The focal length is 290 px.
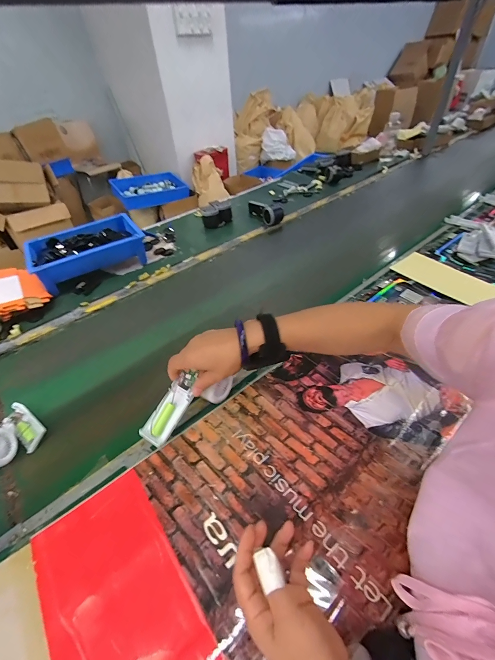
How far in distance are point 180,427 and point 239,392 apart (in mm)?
114

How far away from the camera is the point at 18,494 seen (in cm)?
41.4

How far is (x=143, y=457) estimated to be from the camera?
0.44 m

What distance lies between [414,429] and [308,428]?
15.8 cm

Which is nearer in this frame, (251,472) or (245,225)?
(251,472)

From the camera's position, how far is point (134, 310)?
752mm

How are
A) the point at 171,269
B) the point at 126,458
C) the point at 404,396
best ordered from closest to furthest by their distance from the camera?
the point at 126,458
the point at 404,396
the point at 171,269

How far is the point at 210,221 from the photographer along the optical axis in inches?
39.79

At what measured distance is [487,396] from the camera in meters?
0.25

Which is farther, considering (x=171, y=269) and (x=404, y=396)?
(x=171, y=269)

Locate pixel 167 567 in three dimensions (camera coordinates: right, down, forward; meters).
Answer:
(-0.094, 0.279, 0.340)

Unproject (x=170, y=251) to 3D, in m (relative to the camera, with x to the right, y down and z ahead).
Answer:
(-0.243, -0.247, 0.905)

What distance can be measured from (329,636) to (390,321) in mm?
326

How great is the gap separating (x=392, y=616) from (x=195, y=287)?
2.480 feet

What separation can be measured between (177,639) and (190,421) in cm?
24.9

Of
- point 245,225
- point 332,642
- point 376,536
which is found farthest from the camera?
point 245,225

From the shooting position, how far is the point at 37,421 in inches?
18.88

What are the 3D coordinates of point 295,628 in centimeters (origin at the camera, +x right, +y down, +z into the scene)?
(4.1, 26.0, 25.7)

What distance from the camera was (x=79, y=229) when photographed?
2.978 ft

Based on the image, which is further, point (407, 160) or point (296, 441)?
point (407, 160)

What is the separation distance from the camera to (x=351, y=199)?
115.7 centimetres

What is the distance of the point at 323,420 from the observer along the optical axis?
467mm

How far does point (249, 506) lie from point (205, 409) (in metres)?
0.17
